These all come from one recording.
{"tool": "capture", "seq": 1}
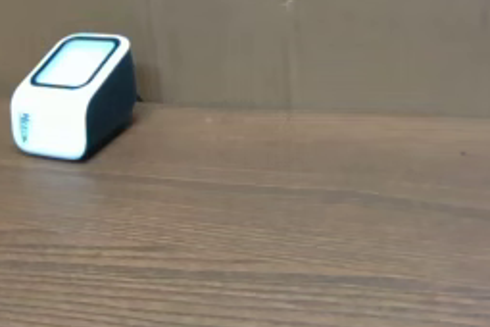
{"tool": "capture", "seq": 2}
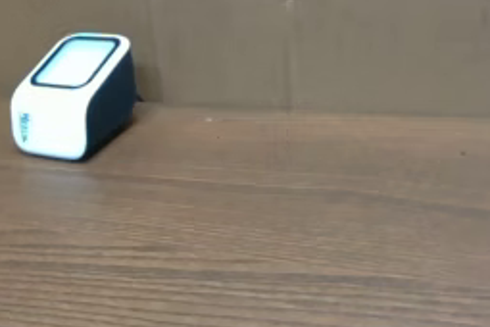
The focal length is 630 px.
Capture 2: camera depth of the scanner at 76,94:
57.9 cm
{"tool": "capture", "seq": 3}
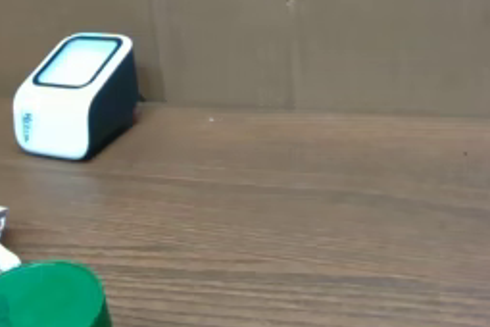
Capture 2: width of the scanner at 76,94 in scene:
12.5 cm
